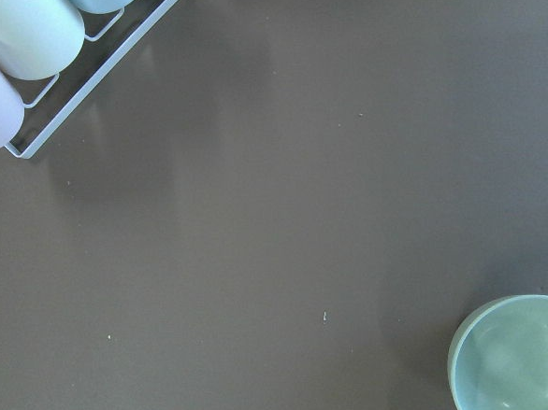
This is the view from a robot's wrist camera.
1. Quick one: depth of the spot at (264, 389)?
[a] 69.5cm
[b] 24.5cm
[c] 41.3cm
[c] 41.3cm
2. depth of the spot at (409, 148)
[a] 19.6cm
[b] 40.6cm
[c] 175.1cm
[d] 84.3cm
[b] 40.6cm
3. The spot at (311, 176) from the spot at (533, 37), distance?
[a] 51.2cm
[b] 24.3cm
[b] 24.3cm
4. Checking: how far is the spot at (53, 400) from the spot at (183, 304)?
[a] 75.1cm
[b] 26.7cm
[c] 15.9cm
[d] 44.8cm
[c] 15.9cm
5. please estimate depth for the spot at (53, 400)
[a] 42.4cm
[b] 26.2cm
[a] 42.4cm
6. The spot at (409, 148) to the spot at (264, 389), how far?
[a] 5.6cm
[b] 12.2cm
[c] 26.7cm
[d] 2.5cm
[c] 26.7cm
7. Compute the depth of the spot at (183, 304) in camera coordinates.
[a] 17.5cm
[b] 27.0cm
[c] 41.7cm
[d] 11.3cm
[c] 41.7cm
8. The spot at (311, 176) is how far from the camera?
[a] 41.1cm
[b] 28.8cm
[a] 41.1cm
